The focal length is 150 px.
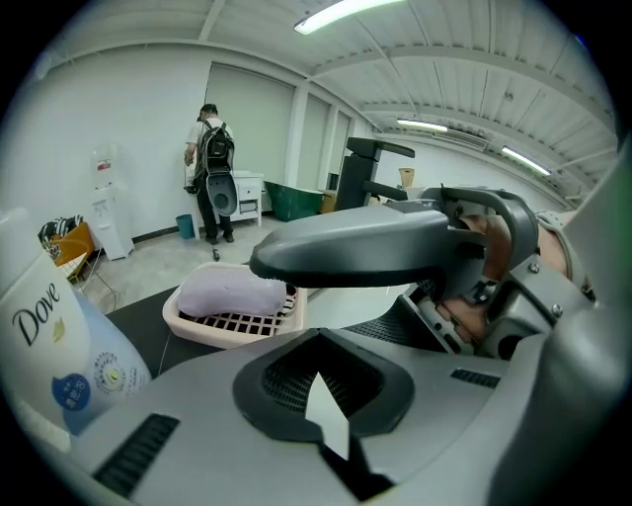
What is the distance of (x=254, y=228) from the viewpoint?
214.6cm

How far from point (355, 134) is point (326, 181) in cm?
160.4

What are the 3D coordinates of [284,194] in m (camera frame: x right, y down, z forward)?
(-0.484, -0.960, 2.230)

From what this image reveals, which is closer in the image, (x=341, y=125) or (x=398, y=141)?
(x=341, y=125)

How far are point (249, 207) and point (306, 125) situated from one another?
2129mm

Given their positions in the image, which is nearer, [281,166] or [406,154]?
[406,154]

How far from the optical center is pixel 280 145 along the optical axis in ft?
7.801

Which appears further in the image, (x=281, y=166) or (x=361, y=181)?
(x=281, y=166)

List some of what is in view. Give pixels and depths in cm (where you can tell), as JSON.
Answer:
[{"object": "dish", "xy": [229, 336]}, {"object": "person", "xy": [206, 201], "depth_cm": 133.3}]

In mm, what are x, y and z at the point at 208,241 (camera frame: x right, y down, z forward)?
(-1333, -166, 1629)

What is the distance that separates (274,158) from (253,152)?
0.425 m

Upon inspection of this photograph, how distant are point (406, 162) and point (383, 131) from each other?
3.969 feet

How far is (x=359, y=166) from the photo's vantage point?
0.664 feet

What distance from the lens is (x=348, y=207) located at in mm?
234

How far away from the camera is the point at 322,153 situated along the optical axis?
3099mm

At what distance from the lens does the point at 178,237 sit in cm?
161.8

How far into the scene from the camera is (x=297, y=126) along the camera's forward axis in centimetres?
226.2

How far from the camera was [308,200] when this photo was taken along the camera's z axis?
2510 mm
